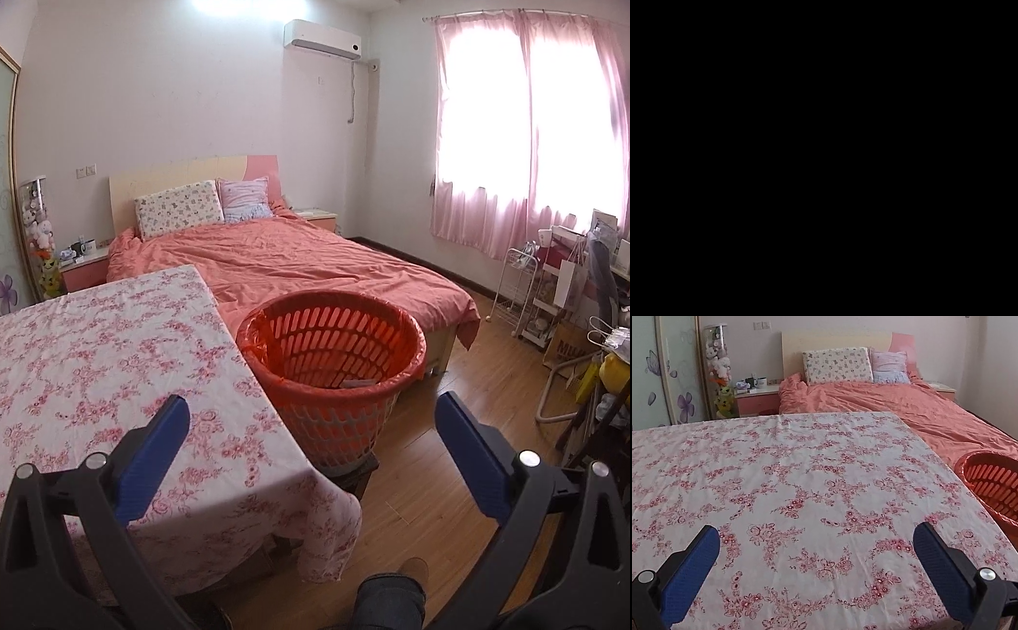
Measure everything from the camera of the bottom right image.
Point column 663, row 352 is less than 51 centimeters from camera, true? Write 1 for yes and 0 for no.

0

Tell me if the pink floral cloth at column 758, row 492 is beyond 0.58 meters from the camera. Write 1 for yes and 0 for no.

0

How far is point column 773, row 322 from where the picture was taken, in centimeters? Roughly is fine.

199 centimeters

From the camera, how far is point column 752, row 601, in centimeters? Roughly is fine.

20 centimeters

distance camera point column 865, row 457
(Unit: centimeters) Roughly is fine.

44 centimeters

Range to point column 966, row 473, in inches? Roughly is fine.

19 inches

